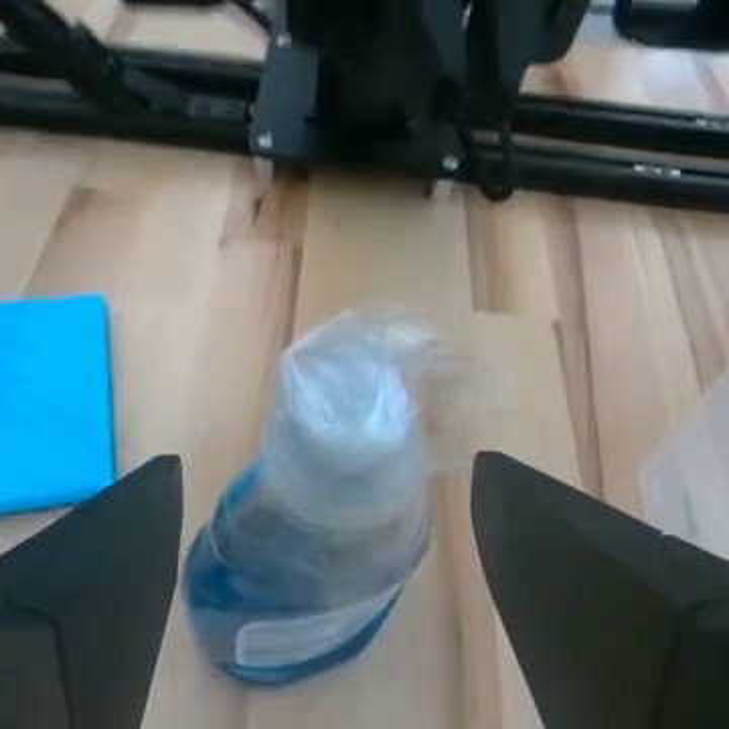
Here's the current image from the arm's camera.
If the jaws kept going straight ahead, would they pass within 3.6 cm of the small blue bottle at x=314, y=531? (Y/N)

Y.

